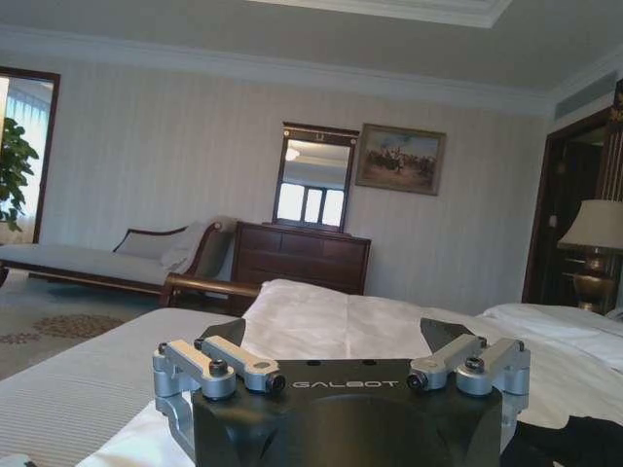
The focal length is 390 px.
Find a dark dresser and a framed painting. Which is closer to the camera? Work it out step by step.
Dark dresser: pixel (329, 260), depth: about 324.5 cm
Framed painting: pixel (399, 160), depth: about 365.9 cm
Depths: 324.5 < 365.9
Closer: dark dresser
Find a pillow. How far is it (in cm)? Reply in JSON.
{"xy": [185, 247], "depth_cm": 324.0}
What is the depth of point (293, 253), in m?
3.255
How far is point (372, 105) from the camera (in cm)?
366.2
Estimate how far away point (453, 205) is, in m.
3.652
